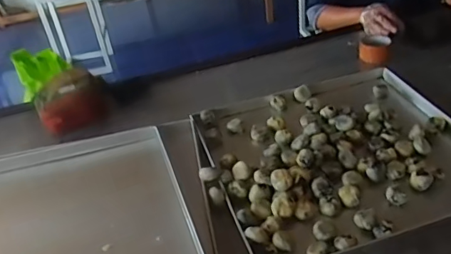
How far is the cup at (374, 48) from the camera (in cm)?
128.7
